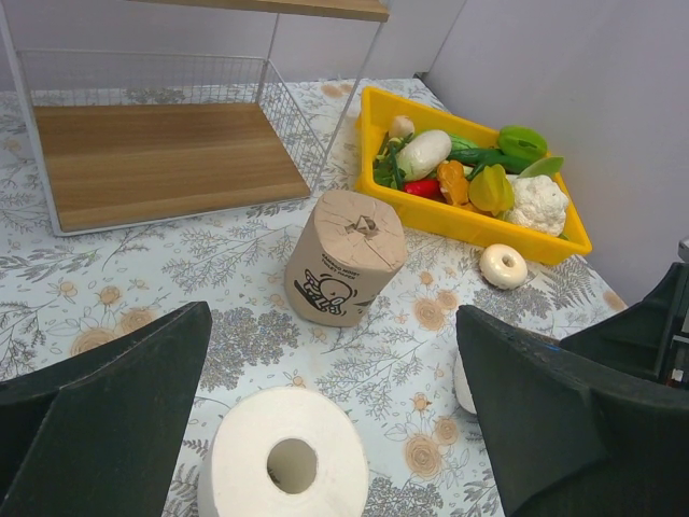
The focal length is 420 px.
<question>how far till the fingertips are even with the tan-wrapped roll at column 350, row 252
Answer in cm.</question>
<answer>17.8 cm.</answer>
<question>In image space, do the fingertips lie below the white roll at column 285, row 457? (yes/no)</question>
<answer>No.</answer>
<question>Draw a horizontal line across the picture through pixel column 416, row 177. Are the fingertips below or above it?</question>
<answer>Below.</answer>
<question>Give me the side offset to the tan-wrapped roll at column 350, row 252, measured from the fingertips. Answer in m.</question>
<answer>0.014 m to the right.</answer>
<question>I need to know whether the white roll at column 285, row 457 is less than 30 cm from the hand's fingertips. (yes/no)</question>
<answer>Yes.</answer>
